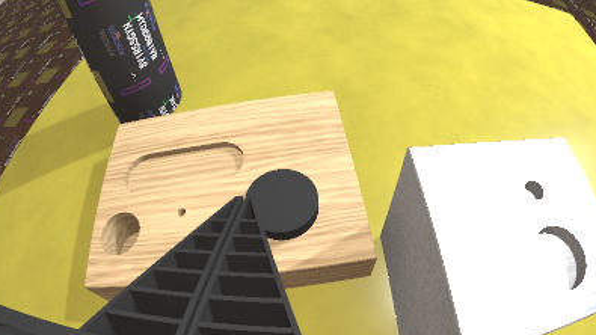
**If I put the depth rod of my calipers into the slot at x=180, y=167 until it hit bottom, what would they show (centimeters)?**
0.4

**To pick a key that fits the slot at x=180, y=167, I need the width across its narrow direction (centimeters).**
2.7

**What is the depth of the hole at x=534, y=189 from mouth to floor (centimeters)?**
0.6

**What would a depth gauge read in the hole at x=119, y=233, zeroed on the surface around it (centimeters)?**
2.2

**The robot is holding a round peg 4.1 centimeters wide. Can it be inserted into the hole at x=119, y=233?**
No

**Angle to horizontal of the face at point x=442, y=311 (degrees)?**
90

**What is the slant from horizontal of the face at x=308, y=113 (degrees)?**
0

